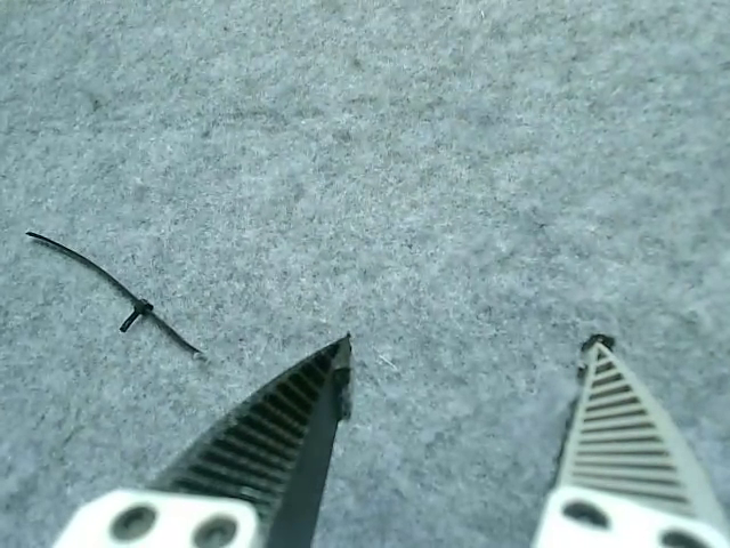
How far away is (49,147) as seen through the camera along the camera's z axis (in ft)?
0.79

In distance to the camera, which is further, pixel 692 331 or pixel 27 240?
pixel 27 240

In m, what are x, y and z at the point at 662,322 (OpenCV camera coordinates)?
(0.083, 0.014, 0.144)

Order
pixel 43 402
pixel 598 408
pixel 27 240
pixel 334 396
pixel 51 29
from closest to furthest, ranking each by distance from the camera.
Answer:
pixel 598 408 < pixel 334 396 < pixel 43 402 < pixel 27 240 < pixel 51 29

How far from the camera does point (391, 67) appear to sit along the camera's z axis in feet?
0.65

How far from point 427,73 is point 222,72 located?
91 millimetres

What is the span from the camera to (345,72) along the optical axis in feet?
0.67

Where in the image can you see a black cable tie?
(142, 307)

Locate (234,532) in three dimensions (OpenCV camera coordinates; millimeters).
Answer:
(-19, 37, 74)

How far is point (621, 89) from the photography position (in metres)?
0.17

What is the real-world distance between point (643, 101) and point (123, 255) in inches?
7.73

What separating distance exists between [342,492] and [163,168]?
0.484ft

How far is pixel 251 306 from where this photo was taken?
18.3 cm

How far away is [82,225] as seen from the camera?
219 millimetres

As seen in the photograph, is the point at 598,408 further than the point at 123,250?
No

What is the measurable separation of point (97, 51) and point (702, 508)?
0.29m

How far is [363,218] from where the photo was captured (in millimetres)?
181

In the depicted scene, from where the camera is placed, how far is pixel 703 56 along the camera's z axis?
6.49 inches
